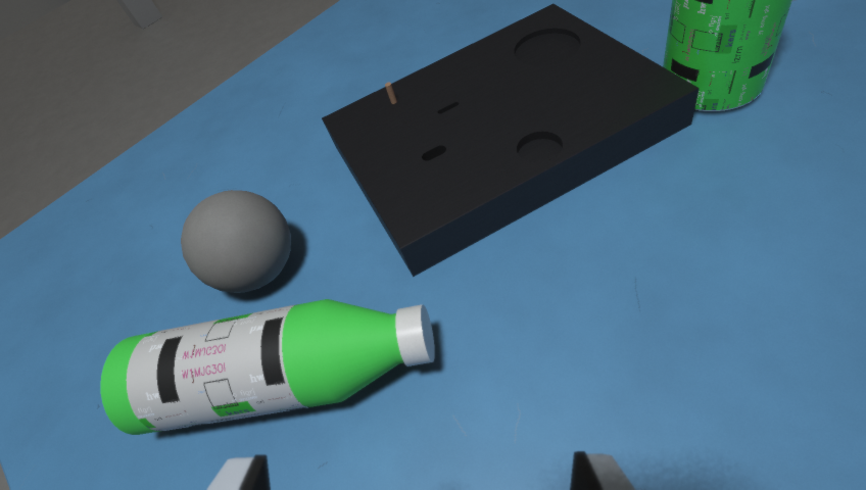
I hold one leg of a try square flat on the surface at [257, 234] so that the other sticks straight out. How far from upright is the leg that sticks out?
~61°
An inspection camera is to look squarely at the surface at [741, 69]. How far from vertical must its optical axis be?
~90°
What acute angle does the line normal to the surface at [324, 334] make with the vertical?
~25°
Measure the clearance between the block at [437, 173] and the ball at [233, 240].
~5.5 cm
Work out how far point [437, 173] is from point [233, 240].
~13.3 cm
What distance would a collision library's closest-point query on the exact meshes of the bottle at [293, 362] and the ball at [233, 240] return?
~2.7 cm
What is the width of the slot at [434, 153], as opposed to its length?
~0.9 cm
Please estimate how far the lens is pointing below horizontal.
~50°
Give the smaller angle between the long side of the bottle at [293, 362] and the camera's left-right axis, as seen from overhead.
~4°
